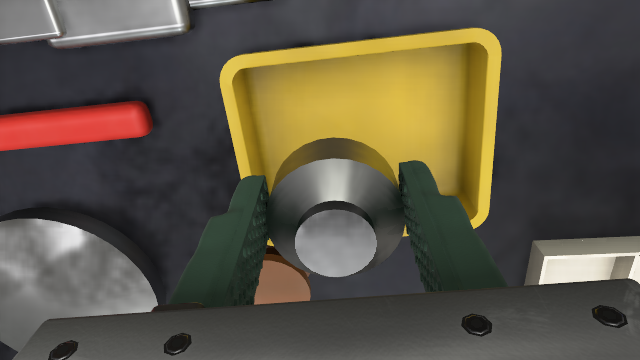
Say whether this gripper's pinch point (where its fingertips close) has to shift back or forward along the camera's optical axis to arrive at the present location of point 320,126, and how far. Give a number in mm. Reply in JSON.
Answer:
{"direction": "forward", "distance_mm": 145}

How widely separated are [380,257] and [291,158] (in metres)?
0.051

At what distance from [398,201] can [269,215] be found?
0.155ft

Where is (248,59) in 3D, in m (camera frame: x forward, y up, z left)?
(0.247, 0.072, 0.043)

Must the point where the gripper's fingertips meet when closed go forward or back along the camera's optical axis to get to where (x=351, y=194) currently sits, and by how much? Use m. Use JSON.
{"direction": "back", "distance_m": 0.024}

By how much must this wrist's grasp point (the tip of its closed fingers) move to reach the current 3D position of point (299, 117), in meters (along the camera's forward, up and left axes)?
(0.142, 0.051, 0.021)

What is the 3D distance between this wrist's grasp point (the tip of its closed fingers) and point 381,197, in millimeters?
26

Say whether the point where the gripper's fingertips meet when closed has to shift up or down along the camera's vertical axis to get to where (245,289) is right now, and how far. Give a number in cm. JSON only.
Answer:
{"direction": "down", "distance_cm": 2.7}

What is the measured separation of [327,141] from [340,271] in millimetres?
48

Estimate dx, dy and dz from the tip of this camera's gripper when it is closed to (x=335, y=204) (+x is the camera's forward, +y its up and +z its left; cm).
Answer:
(-2.7, -0.4, 0.0)

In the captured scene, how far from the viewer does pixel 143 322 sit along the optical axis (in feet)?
0.251

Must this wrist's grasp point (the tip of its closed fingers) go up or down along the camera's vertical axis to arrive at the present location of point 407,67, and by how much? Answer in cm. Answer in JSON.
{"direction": "up", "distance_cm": 8.3}

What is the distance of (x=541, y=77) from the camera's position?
0.292 m

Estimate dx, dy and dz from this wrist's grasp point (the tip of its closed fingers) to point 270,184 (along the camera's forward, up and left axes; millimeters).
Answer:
(166, 1, 45)

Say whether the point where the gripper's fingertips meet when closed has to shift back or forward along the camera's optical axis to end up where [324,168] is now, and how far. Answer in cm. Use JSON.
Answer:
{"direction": "back", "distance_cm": 2.3}

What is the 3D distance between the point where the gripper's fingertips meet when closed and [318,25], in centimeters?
16.0

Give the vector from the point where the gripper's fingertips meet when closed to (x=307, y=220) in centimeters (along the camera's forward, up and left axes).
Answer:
(-2.7, -0.9, 1.0)

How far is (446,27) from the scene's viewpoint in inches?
10.97

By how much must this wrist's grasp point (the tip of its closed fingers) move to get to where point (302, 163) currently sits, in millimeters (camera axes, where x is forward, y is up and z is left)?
(-19, 10, 12)

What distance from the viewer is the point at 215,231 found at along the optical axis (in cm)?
12.6
